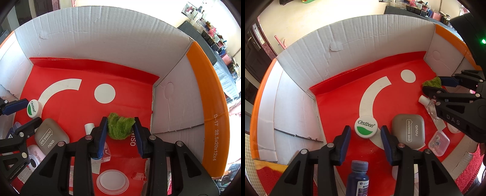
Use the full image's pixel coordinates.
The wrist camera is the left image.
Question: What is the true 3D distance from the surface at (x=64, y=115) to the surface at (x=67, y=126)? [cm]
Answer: 1.7cm

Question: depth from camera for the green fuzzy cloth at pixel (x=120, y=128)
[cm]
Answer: 9.8cm

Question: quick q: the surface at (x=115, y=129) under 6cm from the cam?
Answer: No

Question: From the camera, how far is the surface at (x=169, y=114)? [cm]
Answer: 10.0cm

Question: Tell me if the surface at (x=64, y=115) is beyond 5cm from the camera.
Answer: Yes

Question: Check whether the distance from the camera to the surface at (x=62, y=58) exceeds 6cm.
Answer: Yes

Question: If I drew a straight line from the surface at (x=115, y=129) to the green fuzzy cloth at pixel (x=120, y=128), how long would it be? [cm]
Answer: 0.5cm

